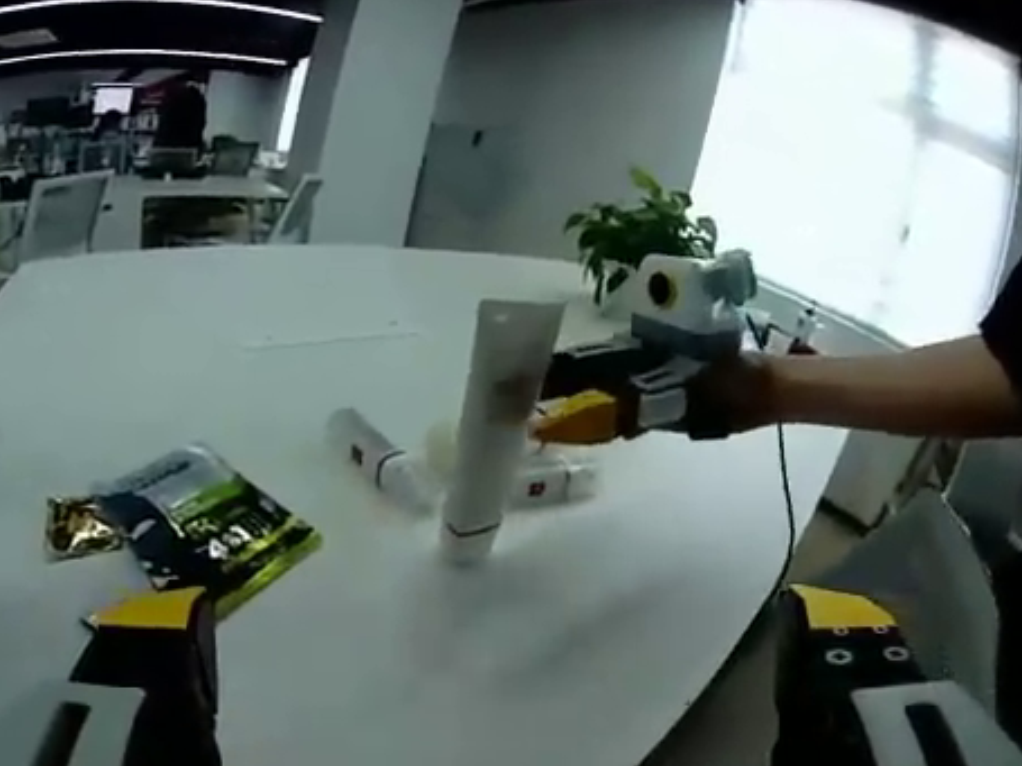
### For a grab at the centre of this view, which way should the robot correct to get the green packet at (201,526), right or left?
Left.

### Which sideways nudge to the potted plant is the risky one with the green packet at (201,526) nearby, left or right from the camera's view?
Left.

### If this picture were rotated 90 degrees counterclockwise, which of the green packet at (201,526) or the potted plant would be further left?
The potted plant.

